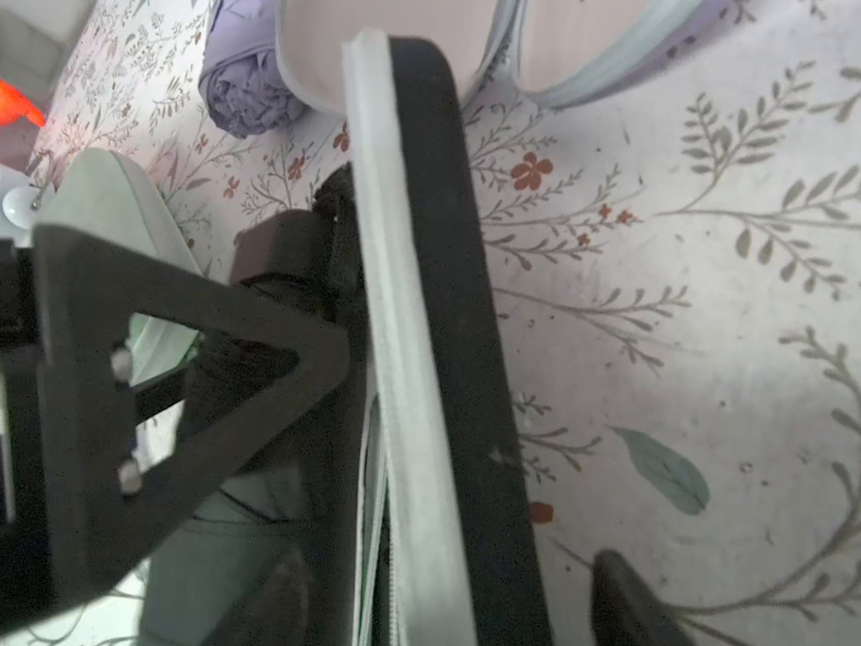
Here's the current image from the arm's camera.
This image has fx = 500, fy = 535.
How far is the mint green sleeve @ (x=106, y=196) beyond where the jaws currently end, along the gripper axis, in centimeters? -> 21.2
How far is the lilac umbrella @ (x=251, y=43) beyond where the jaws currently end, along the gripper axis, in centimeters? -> 19.0
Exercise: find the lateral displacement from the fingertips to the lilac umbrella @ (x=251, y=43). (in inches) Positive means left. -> 3.6
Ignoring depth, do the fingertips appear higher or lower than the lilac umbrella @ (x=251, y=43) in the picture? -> Lower
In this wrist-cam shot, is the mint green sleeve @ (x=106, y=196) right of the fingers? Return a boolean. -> False
